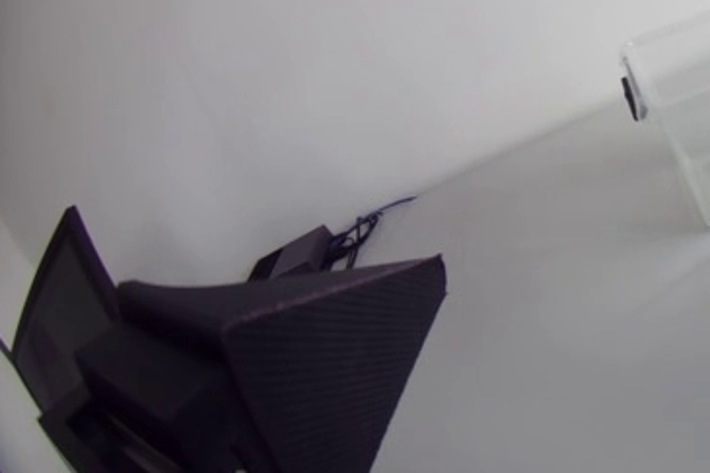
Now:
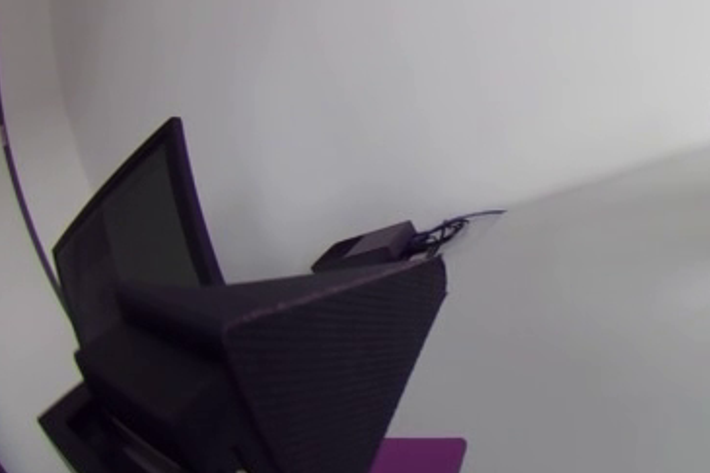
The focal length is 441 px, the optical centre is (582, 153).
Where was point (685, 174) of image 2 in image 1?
[595, 137]
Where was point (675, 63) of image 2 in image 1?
[571, 18]
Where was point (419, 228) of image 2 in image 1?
[334, 231]
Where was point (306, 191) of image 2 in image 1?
[217, 213]
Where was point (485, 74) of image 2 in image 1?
[369, 61]
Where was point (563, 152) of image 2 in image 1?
[464, 128]
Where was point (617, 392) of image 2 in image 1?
[565, 412]
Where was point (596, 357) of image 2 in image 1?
[536, 373]
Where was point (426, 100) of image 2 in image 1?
[314, 98]
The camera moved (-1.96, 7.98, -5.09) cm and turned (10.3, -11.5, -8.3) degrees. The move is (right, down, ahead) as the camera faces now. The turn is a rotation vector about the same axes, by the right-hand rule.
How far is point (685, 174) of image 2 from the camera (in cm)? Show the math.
Match in image 1: (595, 137)
Lens distortion: small
Corrected for the turn = (595, 137) rotated by (-10.3, 11.5, 8.3) degrees = (682, 226)
Shift in y = 226 - 174 = 52 px
Pixels from centre = 226 - 153 = 73 px
Depth = (focal length * move down - pixels from centre * move ahead) / shift = (441 * 7.98 - 73 * (-5.09)) / 52 = (3519.18 - (-371.57)) / 52 = 3890.75 / 52 = 74.8 cm
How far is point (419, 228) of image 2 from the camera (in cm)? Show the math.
Match in image 1: (334, 231)
Lens distortion: too large to triangulate
Estimated depth ≈ 94.2 cm
